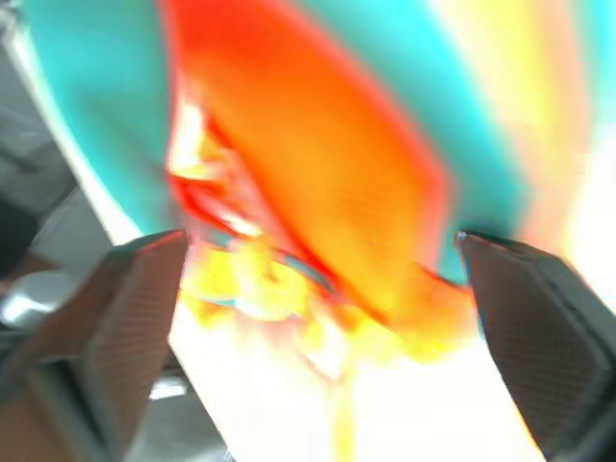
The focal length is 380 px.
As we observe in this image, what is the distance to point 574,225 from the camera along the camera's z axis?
9.6 centimetres

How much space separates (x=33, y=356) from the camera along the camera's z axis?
0.177 feet

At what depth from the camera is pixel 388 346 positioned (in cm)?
13.6

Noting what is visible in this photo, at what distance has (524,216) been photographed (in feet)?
0.311

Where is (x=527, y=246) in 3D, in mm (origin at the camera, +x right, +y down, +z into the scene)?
(49, 4, 81)

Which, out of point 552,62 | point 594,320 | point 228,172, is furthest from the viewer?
point 228,172

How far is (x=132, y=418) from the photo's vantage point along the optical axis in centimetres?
7.0

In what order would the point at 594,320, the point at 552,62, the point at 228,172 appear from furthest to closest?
1. the point at 228,172
2. the point at 552,62
3. the point at 594,320

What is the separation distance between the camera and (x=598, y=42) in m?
0.077

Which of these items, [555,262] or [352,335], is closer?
[555,262]

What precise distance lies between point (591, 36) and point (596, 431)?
0.247 feet

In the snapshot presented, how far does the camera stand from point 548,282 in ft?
0.223

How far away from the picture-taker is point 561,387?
64 millimetres

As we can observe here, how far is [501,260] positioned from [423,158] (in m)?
0.030

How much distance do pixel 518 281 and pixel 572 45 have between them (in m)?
0.051

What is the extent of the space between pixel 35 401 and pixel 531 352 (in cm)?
8.3

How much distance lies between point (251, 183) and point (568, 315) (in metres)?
0.089

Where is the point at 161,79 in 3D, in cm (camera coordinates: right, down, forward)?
(-4.5, -4.8, 11.8)

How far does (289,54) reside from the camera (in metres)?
0.096

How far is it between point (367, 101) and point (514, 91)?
1.29 inches

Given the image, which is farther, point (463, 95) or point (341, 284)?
point (341, 284)

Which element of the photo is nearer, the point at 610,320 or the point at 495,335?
the point at 610,320

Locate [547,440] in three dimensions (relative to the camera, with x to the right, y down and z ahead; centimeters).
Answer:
(4.4, 3.8, 6.8)
